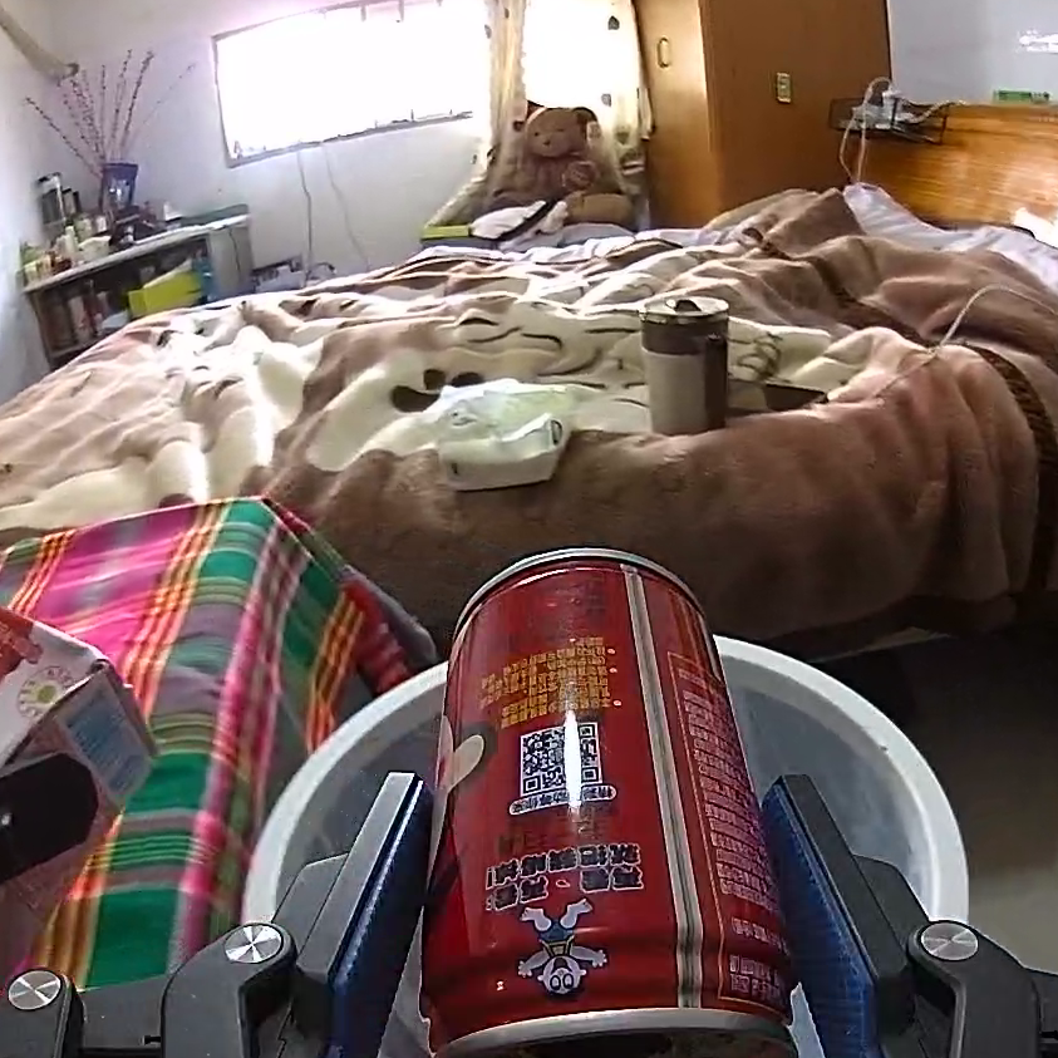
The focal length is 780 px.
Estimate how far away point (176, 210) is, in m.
2.204
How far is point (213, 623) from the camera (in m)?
0.376
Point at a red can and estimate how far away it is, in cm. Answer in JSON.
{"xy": [604, 968], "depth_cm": 7.4}
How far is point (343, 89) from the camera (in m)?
2.123
